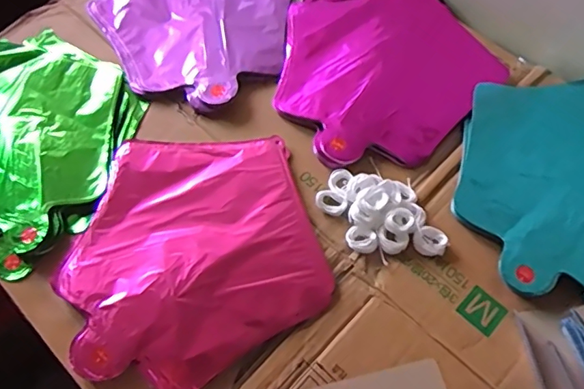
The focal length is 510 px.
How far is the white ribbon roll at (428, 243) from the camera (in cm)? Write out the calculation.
Opposite edges: (412, 241), (448, 241)
Actual size ≈ 3.3 cm
Size in the image = 448 - 412 = 36 px
Depth = focal length × actual size / size in the image = 510 × 3.3 / 36 = 46.8 cm
